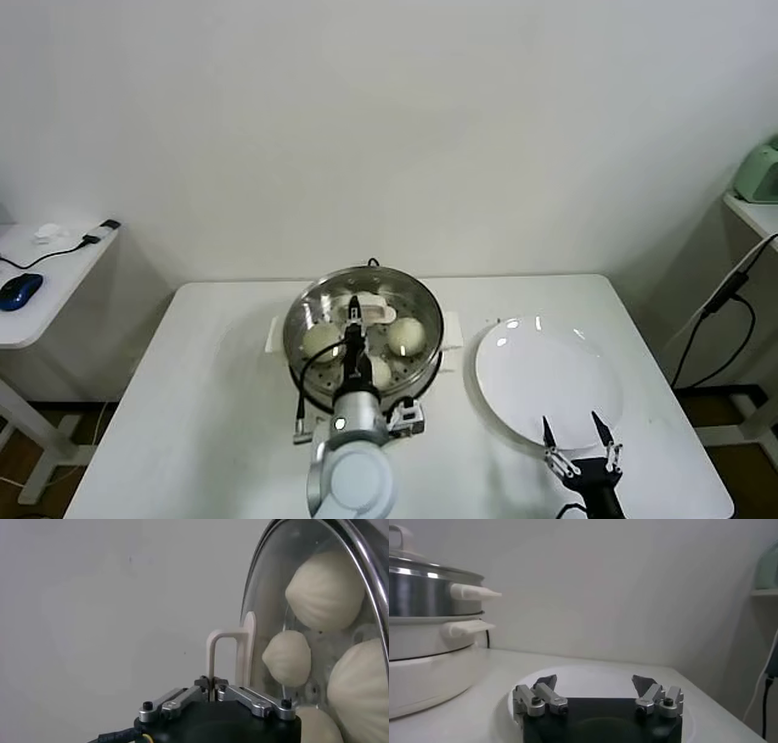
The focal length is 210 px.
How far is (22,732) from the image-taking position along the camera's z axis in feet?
1.808

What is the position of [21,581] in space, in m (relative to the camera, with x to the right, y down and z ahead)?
(-0.411, -0.119, 0.504)

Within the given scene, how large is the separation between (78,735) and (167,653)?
331 millimetres

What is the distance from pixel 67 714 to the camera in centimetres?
54.7

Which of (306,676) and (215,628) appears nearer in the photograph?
(306,676)

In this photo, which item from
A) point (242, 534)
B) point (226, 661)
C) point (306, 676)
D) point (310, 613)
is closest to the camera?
point (310, 613)

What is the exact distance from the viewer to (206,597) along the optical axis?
0.501 m

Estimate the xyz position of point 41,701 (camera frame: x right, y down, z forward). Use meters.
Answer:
(-0.393, 0.181, 0.541)

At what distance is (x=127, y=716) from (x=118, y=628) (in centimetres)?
23.7

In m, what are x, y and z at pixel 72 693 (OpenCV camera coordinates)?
(-0.313, 0.161, 0.539)

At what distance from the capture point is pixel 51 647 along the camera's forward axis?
523 mm

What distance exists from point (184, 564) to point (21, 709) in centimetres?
55.7

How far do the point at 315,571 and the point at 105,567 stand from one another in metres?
0.446

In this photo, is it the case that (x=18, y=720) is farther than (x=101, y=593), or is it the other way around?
(x=18, y=720)

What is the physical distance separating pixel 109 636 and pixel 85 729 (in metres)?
0.265

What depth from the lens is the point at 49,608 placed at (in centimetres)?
51.1

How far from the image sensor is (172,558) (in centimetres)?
48.2

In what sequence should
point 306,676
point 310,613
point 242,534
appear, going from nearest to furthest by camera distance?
1. point 310,613
2. point 306,676
3. point 242,534

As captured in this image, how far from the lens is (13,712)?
21.39 inches

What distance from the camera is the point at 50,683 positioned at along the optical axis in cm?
53.5

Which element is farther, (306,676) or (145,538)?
(145,538)

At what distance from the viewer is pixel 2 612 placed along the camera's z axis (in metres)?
0.512

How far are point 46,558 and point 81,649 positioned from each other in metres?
0.229
